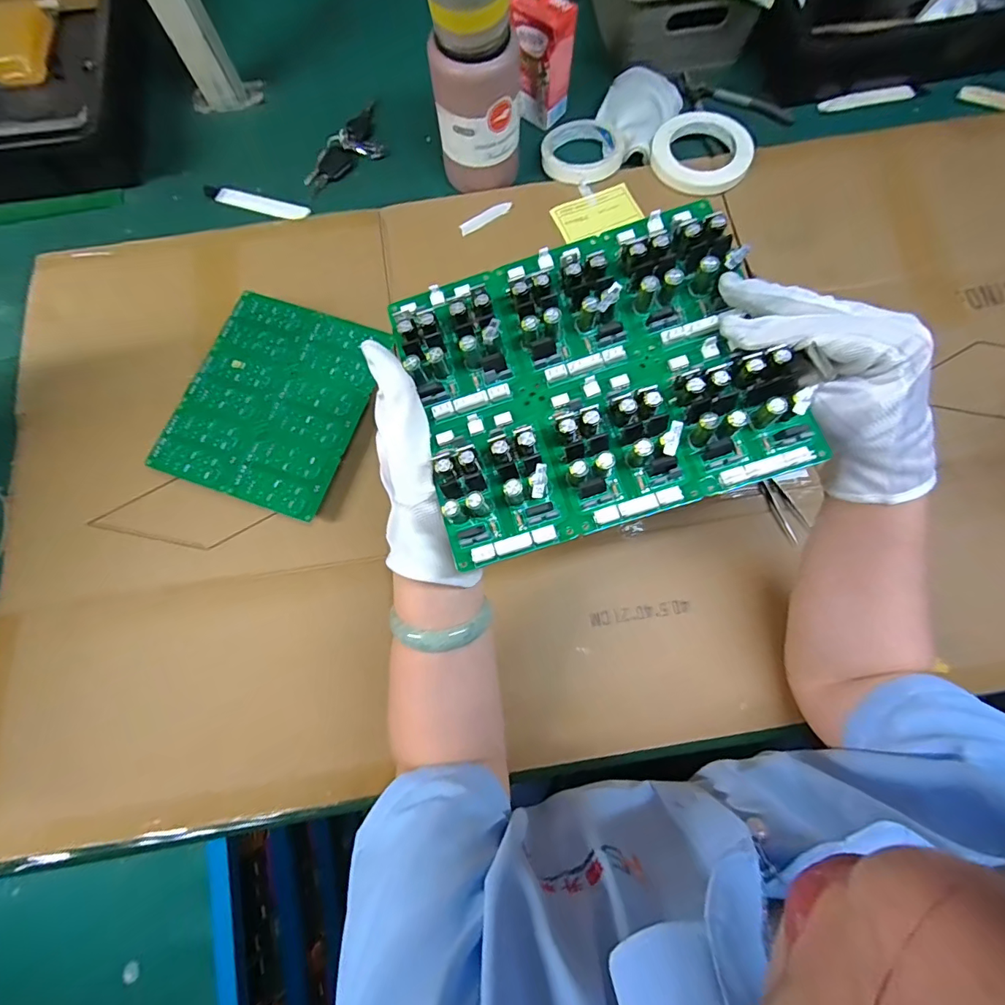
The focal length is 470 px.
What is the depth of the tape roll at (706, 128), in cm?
55.3
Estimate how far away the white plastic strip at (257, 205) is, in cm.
57.3
